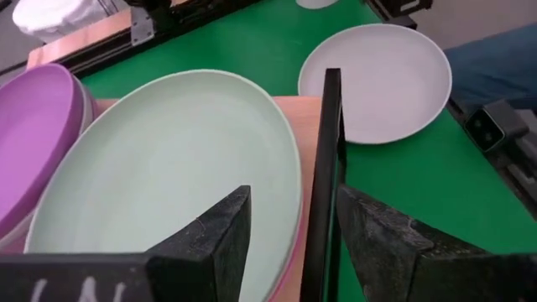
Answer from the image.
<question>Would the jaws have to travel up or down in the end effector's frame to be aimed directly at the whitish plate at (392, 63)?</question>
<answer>Go up.</answer>
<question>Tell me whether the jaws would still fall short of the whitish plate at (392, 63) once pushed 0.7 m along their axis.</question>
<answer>No</answer>
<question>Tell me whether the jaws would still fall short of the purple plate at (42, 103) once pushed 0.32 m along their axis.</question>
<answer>No</answer>
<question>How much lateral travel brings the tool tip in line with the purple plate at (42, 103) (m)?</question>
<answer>I'd say 0.255 m left.</answer>
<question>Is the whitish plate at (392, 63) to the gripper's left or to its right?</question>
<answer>Easy: right.</answer>
